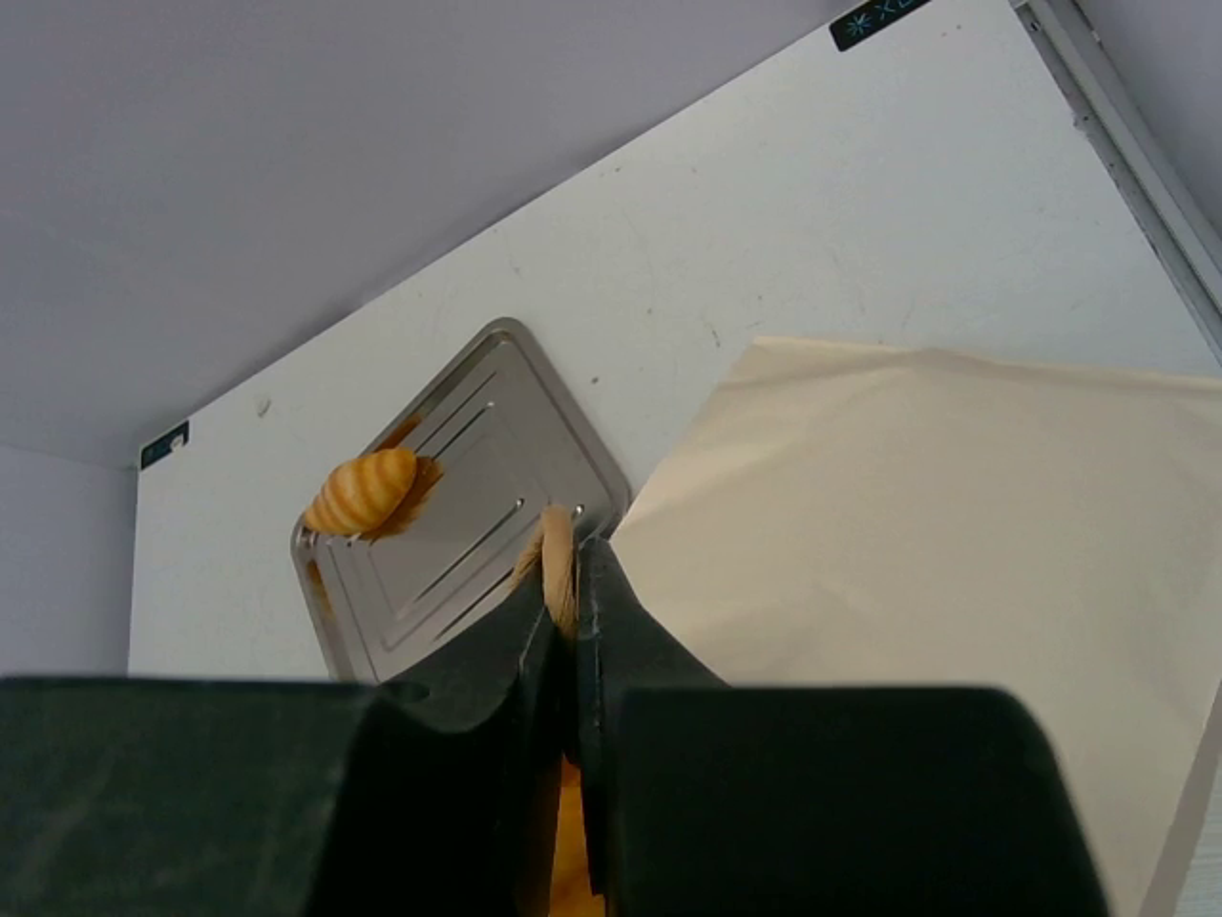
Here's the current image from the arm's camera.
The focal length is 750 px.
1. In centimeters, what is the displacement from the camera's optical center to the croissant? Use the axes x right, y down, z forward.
[-23.1, 2.1, 69.6]
